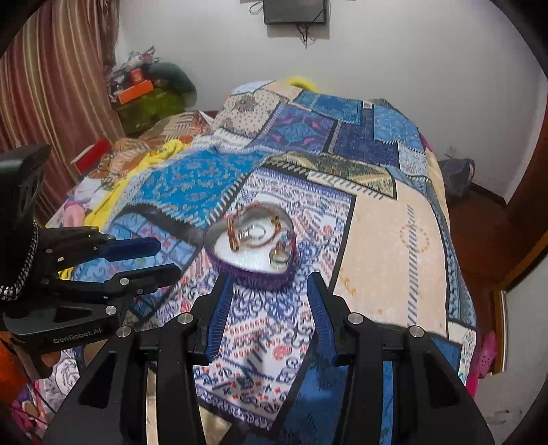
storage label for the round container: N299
Q1. quick q: the surface at 218,318 farther from cam than the surface at 218,180? Answer yes or no.
A1. No

Q2. The surface at 431,257 and the spot at 251,274: which one is nearer to the camera?
A2. spot at 251,274

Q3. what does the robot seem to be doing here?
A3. it seems to be reaching toward a round container of small items on a bed.

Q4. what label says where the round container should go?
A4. the round container should go to N299.

Q5. Depth reading at the surface at 373,148 in mm? No need to be exact.
A5. 537

Q6. At what distance from the camera does the surface at 432,128 appear in mm? No need to be exact.
A6. 1036

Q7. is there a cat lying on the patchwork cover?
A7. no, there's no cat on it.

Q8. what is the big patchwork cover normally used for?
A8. it's normally used to cover a bed and keep people warm.

